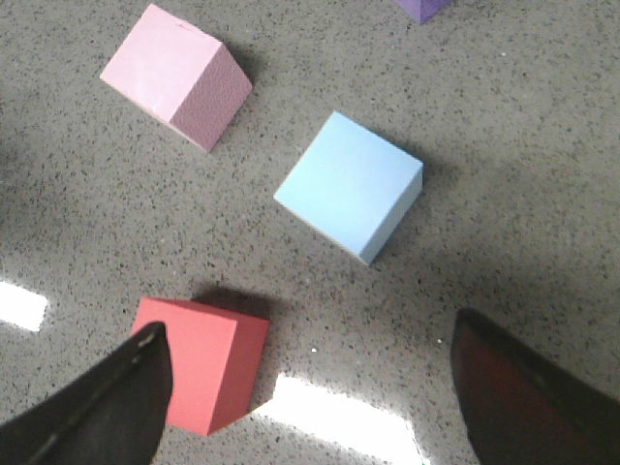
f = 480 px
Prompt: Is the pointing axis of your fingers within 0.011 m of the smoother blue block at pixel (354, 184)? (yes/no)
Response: No.

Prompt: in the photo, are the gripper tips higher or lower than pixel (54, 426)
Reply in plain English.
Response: In the photo, the gripper tips appear higher than pixel (54, 426).

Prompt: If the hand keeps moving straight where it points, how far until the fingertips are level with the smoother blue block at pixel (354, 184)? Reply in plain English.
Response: Still 0.150 m.

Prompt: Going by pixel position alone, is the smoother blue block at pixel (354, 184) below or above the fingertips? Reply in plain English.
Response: The smoother blue block at pixel (354, 184) appears above the fingertips in the photo.

